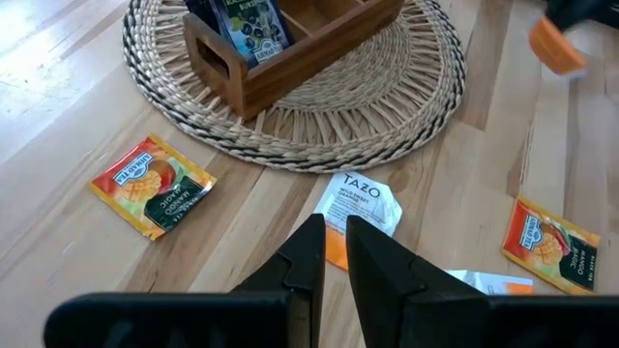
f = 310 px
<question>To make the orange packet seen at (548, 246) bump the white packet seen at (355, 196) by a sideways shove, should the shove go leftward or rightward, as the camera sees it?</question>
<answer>Leftward.</answer>
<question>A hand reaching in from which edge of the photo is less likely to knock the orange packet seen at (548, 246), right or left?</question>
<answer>Left.</answer>
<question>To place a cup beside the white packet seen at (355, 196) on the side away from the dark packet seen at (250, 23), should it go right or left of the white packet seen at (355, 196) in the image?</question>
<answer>Right.</answer>
